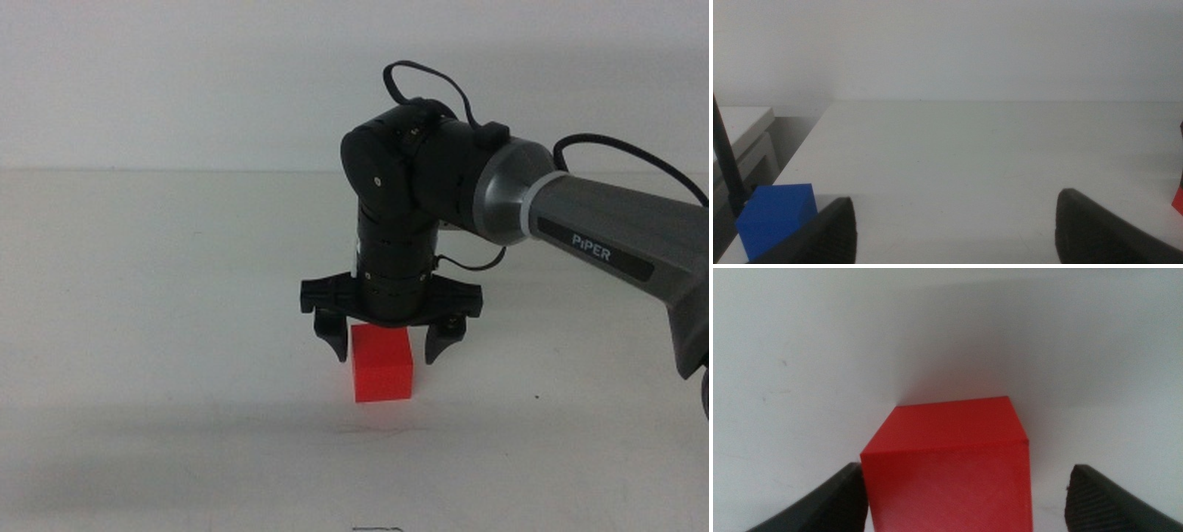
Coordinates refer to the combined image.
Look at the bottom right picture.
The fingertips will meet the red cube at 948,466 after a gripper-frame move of 0.006 meters left, 0.016 meters up and 0.013 meters back.
